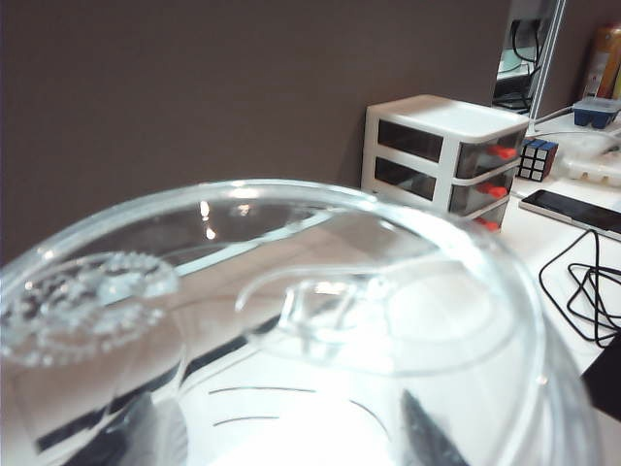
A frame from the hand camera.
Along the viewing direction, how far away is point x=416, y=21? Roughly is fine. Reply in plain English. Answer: The camera sees point x=416, y=21 at a depth of 0.57 m.
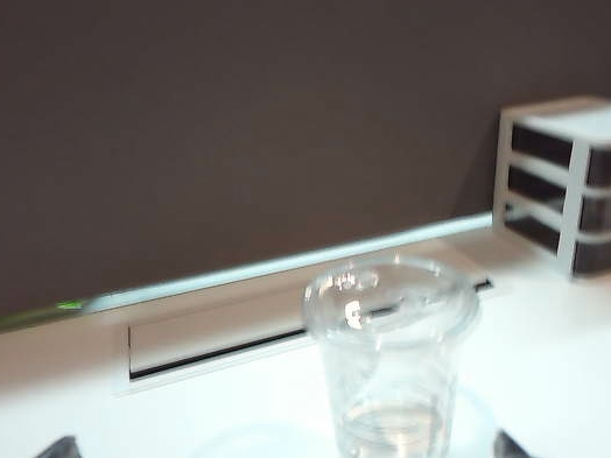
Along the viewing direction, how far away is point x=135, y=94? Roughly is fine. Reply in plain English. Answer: The camera sees point x=135, y=94 at a depth of 0.50 m.
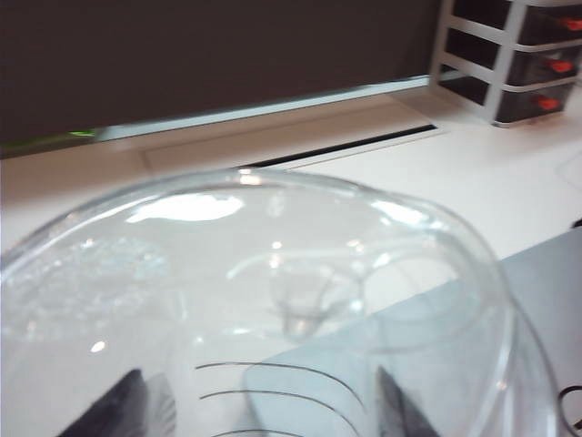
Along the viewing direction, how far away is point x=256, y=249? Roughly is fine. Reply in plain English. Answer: The camera sees point x=256, y=249 at a depth of 0.33 m.
